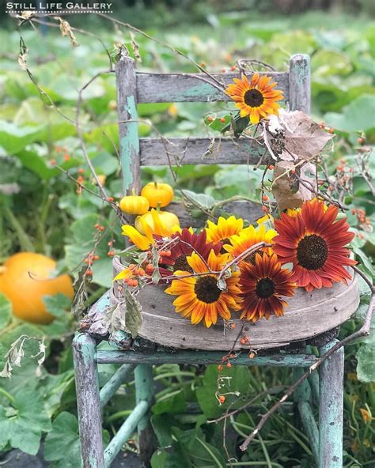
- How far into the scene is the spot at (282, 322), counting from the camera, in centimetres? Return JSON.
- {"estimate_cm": 157.5}
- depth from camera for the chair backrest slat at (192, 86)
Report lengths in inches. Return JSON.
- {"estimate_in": 72.8}
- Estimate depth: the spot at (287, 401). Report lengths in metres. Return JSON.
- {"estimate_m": 2.136}
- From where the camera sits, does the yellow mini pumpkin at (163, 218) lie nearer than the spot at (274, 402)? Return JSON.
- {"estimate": true}
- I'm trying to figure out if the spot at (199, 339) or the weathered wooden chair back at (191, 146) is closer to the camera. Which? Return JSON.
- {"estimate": "spot at (199, 339)"}
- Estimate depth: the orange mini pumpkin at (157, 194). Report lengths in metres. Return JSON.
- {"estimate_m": 1.838}
